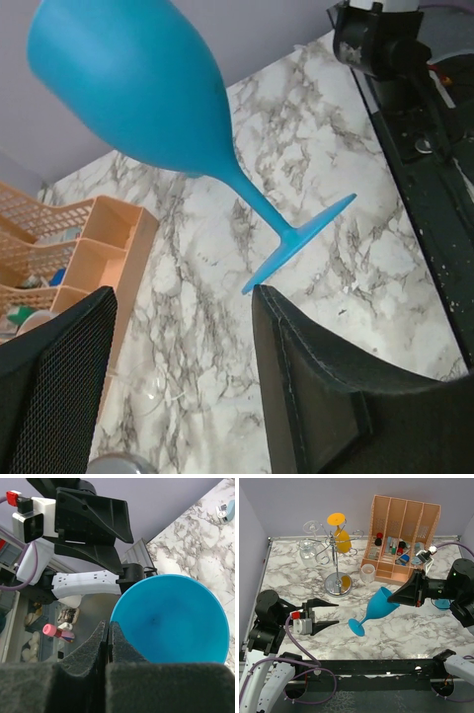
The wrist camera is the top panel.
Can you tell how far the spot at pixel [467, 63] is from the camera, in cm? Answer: The depth is 56.2 cm.
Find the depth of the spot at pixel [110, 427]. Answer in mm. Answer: The camera is 522 mm from the spot at pixel [110, 427].
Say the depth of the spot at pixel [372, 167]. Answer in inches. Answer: Its depth is about 21.5 in.
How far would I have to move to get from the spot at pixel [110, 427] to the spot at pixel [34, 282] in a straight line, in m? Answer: 0.364 m or so.
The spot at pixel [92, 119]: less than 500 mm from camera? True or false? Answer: True
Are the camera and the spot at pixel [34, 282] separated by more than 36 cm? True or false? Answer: True
